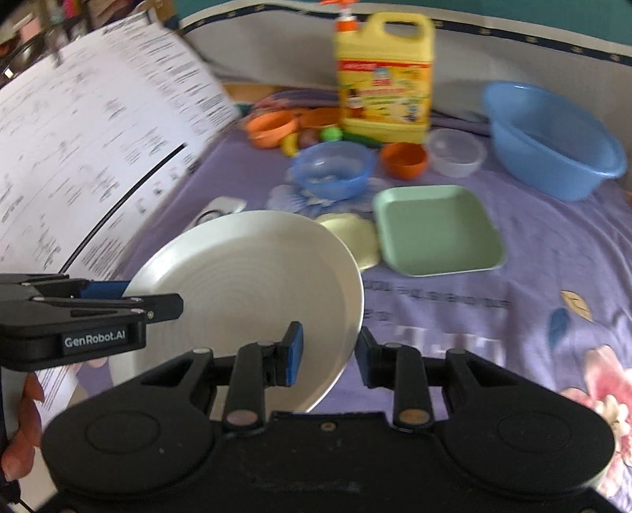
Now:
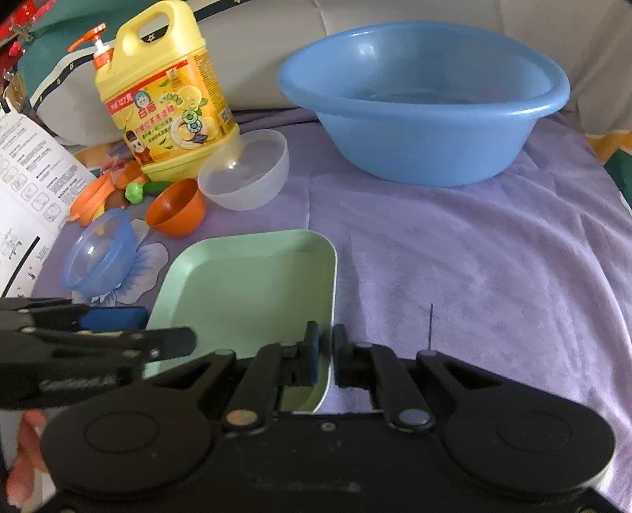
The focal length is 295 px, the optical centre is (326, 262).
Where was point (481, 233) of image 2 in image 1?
[571, 225]
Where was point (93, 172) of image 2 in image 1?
[240, 106]
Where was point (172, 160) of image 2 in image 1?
[379, 123]
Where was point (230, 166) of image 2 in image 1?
[439, 145]
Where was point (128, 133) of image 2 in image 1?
[351, 90]
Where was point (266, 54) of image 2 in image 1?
[448, 73]
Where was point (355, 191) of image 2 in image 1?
[512, 186]
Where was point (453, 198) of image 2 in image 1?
[559, 205]
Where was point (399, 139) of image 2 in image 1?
[548, 168]
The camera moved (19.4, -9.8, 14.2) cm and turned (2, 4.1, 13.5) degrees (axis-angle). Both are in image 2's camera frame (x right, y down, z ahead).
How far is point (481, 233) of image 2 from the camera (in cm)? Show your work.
In image 1: (571, 225)
Lens distortion: too large to triangulate
Estimated depth ≈ 19.4 cm
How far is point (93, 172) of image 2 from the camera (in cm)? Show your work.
In image 1: (240, 106)
Lens distortion: too large to triangulate
Estimated depth ≈ 50.3 cm
